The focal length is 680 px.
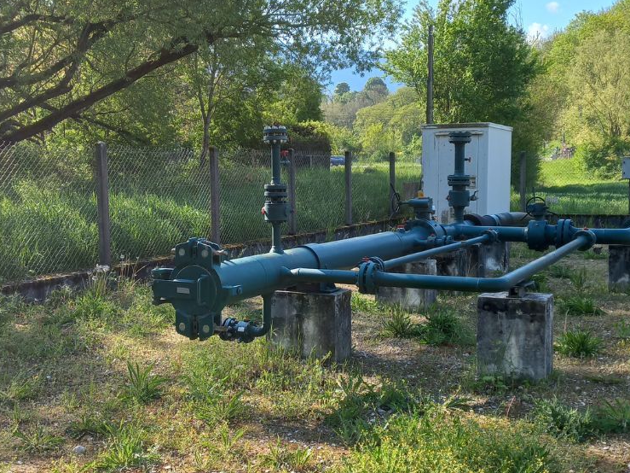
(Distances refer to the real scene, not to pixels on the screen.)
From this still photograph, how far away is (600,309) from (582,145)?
128ft

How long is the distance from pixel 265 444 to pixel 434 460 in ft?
3.20

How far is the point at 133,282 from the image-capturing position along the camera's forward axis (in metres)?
7.26

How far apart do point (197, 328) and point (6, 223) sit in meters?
4.02

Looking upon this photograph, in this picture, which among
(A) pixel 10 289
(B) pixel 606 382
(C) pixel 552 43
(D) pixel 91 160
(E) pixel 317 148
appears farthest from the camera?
(C) pixel 552 43

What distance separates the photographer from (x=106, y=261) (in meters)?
7.48

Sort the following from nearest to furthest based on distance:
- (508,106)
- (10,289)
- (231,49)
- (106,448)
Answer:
(106,448)
(10,289)
(231,49)
(508,106)

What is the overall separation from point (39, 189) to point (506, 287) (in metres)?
5.75

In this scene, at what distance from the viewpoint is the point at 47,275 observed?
7032 mm

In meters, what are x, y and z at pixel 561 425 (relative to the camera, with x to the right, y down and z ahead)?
(1.30, 1.00, 3.56)

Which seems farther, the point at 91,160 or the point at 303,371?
the point at 91,160

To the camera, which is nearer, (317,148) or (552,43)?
(317,148)

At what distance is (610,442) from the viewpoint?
3.39 meters

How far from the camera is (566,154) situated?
61.4 metres

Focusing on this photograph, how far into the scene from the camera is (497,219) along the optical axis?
8223 mm

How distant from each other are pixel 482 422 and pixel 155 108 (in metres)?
14.1

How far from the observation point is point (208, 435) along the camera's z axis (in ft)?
11.7

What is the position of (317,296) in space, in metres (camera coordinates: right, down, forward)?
(0.02, 0.43, 4.81)

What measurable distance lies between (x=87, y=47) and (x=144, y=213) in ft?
22.6

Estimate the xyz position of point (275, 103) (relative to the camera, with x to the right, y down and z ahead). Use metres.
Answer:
(-1.59, -5.39, 27.59)

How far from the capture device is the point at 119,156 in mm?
8006

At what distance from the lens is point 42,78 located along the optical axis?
555 inches
